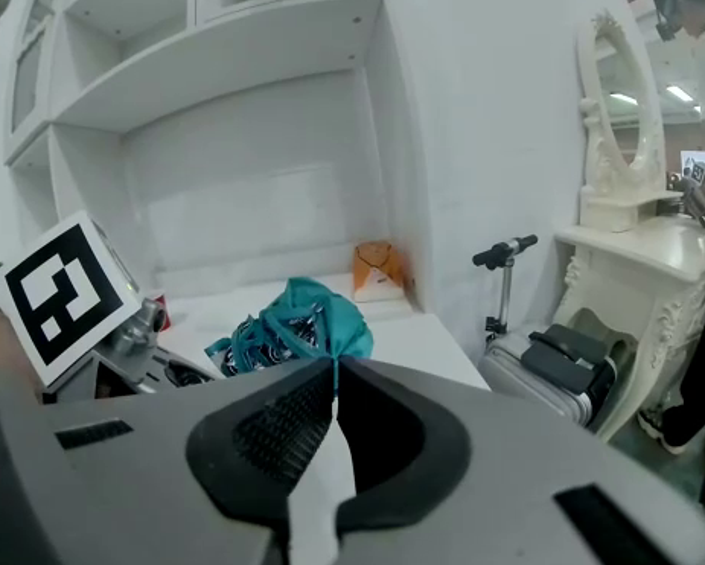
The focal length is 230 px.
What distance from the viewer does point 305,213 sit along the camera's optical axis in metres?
0.536

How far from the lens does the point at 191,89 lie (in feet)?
1.044

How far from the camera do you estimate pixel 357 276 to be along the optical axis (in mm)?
453

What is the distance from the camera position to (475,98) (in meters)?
0.444

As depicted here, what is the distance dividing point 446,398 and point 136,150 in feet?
2.677

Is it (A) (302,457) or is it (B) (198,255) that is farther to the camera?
(B) (198,255)

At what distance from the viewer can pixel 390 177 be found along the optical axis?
1.453 ft

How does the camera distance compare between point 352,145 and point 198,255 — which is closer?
point 352,145

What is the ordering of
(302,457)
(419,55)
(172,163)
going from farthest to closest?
(172,163)
(419,55)
(302,457)

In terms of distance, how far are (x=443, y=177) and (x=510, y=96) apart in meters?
0.323

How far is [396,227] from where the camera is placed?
0.478m

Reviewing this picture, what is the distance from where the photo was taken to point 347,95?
16.84 inches

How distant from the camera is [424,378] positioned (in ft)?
0.293

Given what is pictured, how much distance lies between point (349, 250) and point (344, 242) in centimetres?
2.3

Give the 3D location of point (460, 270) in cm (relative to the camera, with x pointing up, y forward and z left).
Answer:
(2.9, 63.4, -30.8)

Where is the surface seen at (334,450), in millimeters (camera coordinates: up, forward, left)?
(-169, 213, 15)

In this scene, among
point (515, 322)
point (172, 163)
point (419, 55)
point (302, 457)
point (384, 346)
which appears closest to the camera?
point (302, 457)

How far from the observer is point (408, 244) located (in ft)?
1.367

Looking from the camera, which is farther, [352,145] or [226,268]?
[226,268]

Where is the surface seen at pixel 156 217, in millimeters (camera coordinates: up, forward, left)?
(166, 502, 552)

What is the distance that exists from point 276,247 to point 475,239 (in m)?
0.542

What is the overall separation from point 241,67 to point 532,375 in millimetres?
913

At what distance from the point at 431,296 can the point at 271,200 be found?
41.9 cm
